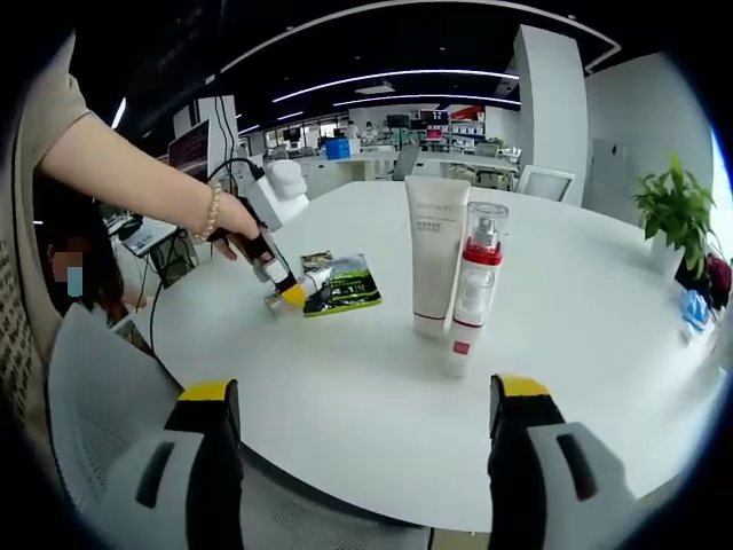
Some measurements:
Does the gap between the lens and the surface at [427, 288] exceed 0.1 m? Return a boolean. True
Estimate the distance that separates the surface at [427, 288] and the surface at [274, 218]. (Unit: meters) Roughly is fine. 0.19 m
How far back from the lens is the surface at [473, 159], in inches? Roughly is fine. Somewhere near 91 in.
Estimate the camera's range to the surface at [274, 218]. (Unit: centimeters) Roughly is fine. Its depth is about 26 cm.
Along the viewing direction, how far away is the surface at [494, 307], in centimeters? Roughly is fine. 31 cm from the camera.
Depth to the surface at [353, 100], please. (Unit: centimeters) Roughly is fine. 469 cm or so.
